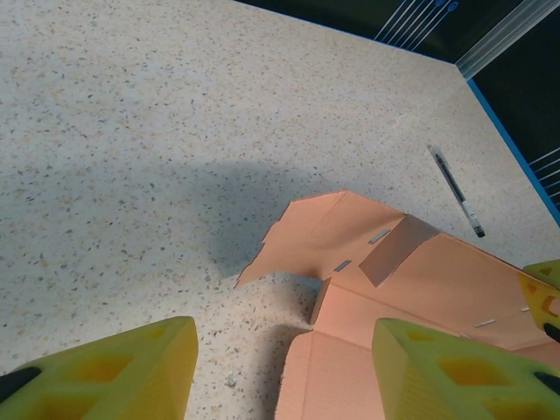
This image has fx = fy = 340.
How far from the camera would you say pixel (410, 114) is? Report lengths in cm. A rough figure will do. 52
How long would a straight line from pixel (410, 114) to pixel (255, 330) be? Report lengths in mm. 420
